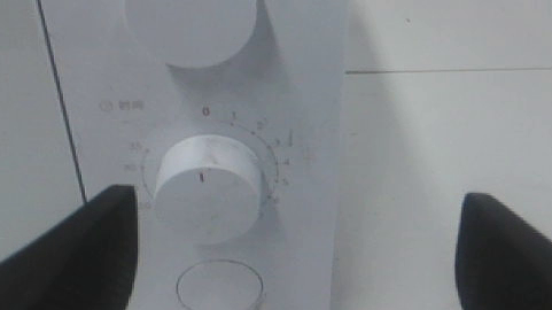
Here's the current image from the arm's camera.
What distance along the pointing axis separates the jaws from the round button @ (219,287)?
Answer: About 9.2 cm.
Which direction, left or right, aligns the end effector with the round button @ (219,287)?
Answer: left
